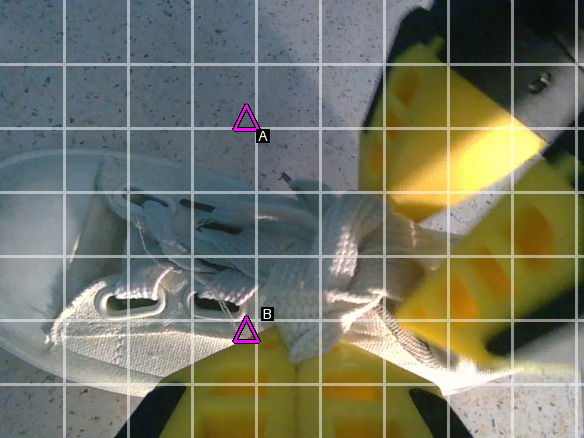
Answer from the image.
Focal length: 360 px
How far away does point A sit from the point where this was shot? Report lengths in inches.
8 in.

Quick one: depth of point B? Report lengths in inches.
5 in.

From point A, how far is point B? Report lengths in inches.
5 in.

